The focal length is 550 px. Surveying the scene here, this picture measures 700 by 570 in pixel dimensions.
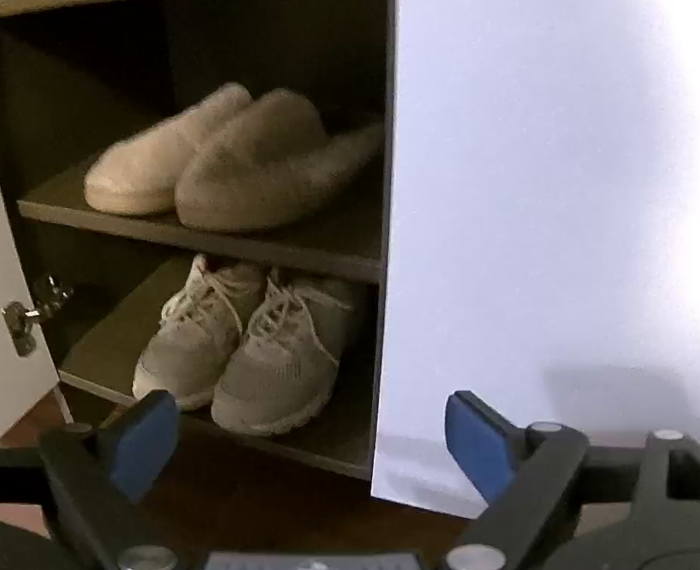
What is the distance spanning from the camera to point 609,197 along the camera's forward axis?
31.0cm

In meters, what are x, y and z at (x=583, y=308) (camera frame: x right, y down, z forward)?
(0.156, 0.016, 0.354)

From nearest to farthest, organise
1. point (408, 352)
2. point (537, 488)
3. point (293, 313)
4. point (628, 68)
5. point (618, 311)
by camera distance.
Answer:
point (537, 488) < point (628, 68) < point (618, 311) < point (408, 352) < point (293, 313)

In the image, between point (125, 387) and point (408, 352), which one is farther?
point (125, 387)

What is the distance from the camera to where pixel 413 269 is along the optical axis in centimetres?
39.2

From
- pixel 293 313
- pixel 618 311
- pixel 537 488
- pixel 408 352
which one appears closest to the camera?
pixel 537 488

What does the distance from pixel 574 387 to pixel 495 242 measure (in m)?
0.128

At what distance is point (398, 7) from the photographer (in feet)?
0.994

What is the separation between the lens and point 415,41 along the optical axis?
0.310 meters

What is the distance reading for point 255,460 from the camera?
62.5 cm

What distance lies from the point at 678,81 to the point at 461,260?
184 millimetres

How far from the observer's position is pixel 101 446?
0.087 m

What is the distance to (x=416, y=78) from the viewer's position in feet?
1.056

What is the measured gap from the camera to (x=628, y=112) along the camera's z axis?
28.1 cm

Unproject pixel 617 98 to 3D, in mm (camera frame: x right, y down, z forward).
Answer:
(153, -103, 279)

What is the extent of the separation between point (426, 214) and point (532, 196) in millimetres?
72

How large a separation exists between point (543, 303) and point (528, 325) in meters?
0.021

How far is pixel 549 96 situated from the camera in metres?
0.295

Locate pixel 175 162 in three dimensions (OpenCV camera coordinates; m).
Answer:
(-0.150, -0.105, 0.461)

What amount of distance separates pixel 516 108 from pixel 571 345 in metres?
0.168

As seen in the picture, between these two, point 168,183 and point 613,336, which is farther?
point 168,183

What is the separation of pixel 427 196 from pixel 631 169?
13.3cm

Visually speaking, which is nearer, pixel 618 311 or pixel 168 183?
pixel 618 311
